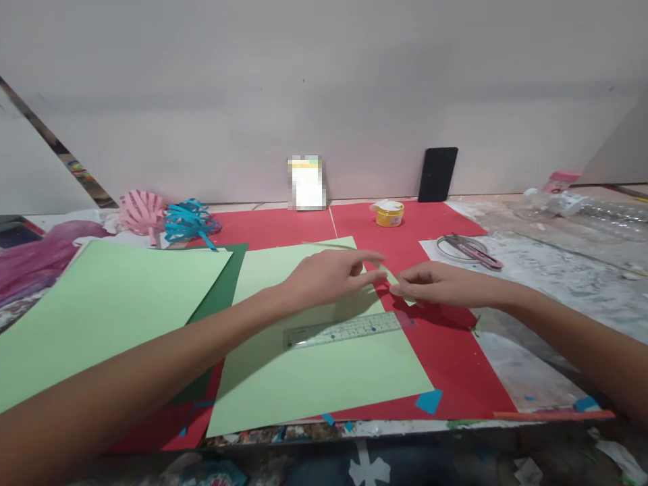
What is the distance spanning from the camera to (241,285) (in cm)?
33.1

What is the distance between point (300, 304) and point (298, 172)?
403 mm

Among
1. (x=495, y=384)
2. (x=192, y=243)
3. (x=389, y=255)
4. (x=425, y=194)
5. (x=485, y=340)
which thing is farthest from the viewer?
(x=425, y=194)

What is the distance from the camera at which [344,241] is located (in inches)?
15.15

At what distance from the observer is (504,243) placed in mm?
378

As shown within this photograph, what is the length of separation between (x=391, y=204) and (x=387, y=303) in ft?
0.872

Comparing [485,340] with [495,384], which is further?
[485,340]

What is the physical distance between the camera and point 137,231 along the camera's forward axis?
0.477 meters

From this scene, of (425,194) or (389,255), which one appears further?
(425,194)

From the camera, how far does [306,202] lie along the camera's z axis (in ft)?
1.667

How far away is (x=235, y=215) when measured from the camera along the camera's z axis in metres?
0.546

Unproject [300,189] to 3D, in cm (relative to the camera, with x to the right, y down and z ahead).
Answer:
(-5.5, -16.6, 50.0)

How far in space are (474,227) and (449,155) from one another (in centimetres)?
23.3

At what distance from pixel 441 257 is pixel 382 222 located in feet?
0.498

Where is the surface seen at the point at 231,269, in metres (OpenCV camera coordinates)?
(-0.152, 0.058, 0.363)

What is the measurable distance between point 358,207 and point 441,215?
0.197 meters

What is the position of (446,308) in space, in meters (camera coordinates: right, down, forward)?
(0.160, 0.114, 0.272)

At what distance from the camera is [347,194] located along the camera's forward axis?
0.601 metres

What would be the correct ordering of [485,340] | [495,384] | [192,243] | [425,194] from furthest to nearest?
[425,194], [192,243], [485,340], [495,384]

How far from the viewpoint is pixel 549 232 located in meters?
0.397

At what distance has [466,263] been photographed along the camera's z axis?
342mm

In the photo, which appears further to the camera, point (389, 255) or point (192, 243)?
point (192, 243)

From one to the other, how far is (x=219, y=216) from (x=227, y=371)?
42.5cm
